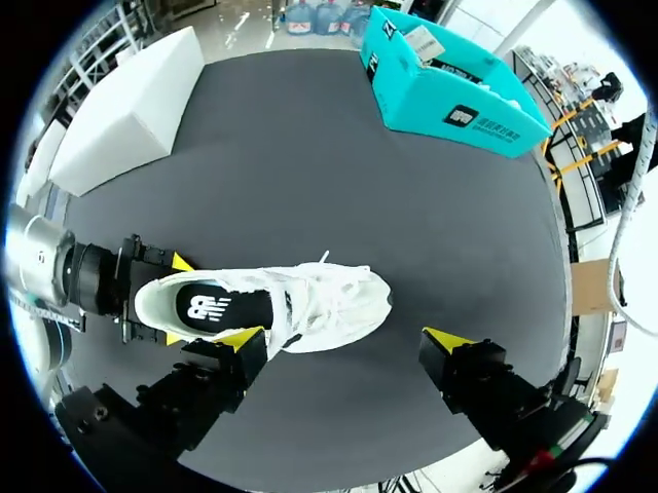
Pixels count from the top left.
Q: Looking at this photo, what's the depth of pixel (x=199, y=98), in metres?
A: About 0.284 metres from the camera.
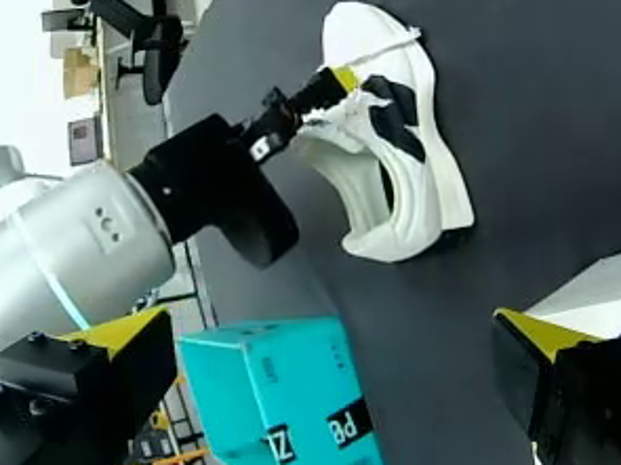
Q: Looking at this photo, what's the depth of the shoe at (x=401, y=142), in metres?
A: About 0.396 metres from the camera.
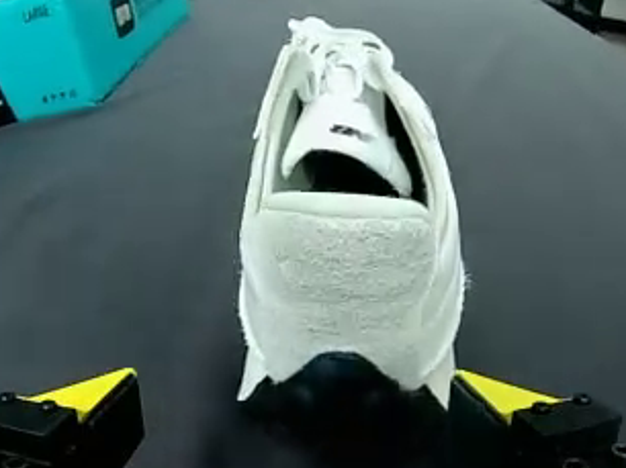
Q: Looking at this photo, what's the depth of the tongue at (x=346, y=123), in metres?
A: About 0.193 metres from the camera.
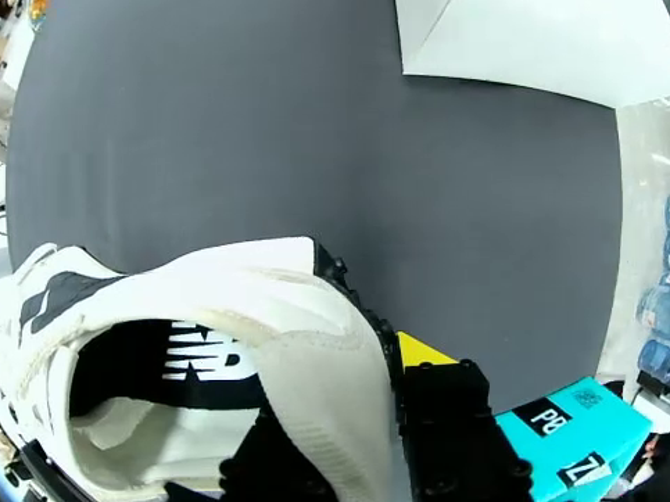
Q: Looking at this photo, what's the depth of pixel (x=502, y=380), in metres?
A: About 0.281 metres from the camera.
